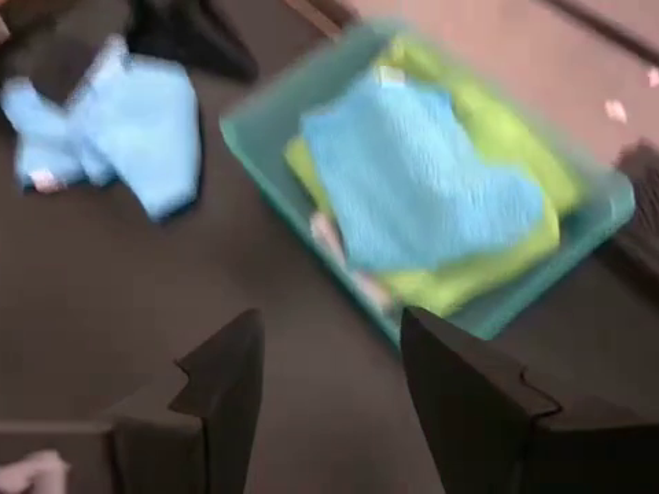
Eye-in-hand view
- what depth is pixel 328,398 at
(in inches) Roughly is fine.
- 13 inches
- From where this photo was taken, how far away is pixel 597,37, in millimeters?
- 1484 millimeters
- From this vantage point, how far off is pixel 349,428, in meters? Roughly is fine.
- 0.32 meters
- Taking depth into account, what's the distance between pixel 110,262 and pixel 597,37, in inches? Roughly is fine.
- 65 inches
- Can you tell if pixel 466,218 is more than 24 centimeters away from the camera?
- yes
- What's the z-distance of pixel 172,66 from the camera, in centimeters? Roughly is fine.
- 26 centimeters
